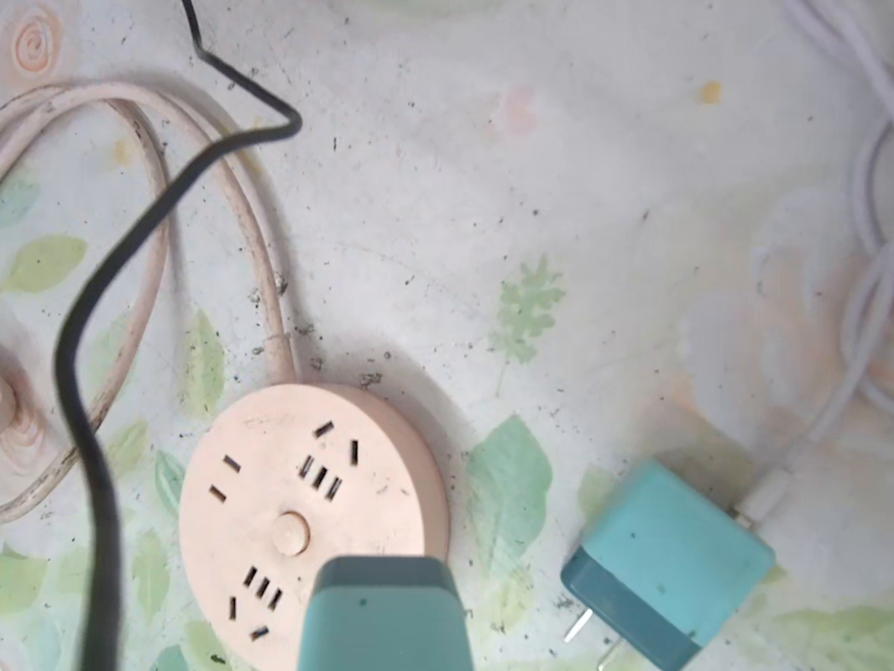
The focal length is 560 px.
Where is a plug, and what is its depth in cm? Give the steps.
Pixel: (666, 567)
Opposite edges: (653, 662), (681, 479)
Size in the image = √((681 - 653)² + (662 - 479)²) = 185 px
Real size ≈ 5.0 cm
Distance = focal length × real size / size in the image = 560 × 5.0 / 185 = 15.1 cm
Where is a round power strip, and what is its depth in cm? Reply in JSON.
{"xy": [314, 475], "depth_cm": 19.7}
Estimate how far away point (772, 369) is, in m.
0.174
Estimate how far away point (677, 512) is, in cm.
16.1
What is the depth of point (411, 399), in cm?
21.5
